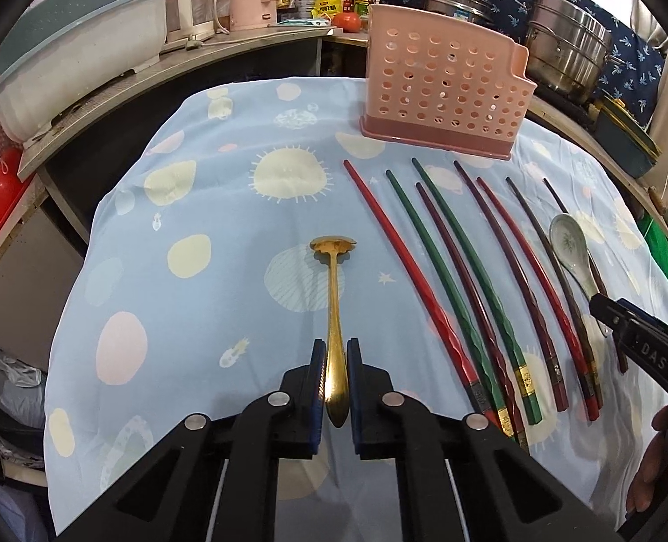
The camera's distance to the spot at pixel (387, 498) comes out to 9.5 cm.
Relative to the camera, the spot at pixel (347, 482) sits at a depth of 10.1 cm.
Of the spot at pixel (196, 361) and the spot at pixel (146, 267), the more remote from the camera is the spot at pixel (146, 267).
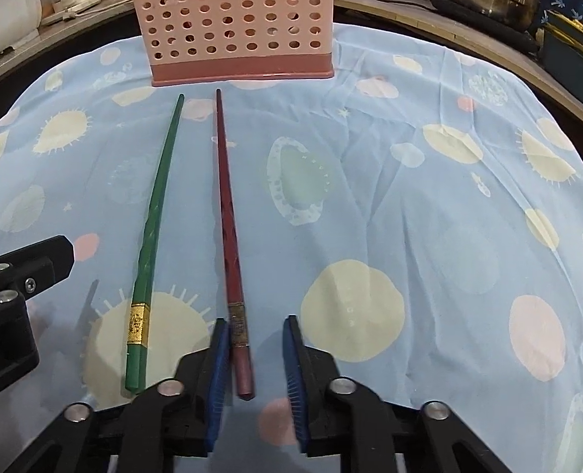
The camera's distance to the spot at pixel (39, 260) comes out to 8.6 cm.
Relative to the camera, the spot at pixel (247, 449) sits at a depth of 9.5 cm.
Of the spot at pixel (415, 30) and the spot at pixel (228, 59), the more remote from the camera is the spot at pixel (415, 30).
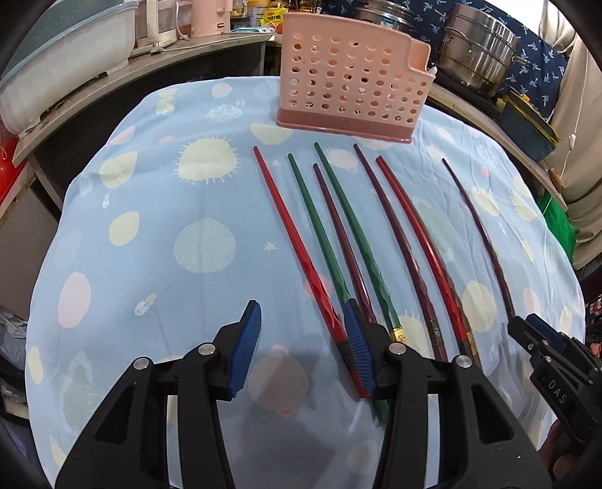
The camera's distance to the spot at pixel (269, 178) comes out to 20.0 cm.
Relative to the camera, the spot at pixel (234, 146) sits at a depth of 22.0 cm.
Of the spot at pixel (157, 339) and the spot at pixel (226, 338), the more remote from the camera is the spot at pixel (157, 339).
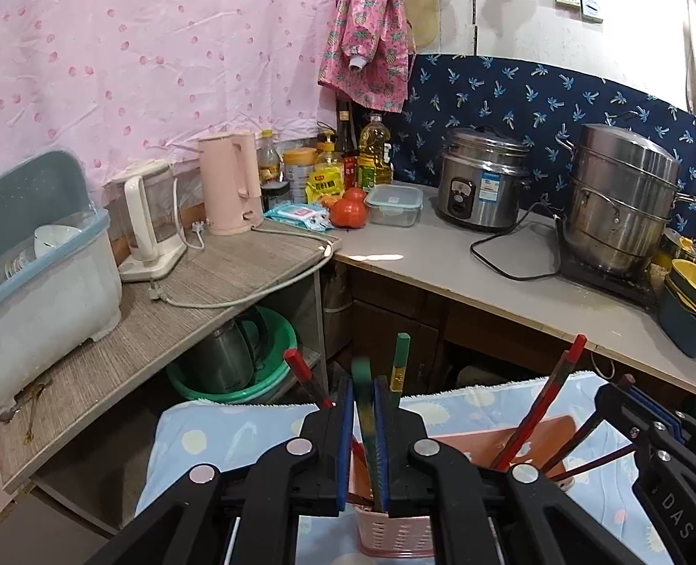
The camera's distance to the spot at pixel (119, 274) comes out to 54.7 cm.
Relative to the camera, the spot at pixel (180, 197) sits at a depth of 74.2 cm.
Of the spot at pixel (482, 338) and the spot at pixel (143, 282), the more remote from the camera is the spot at pixel (482, 338).
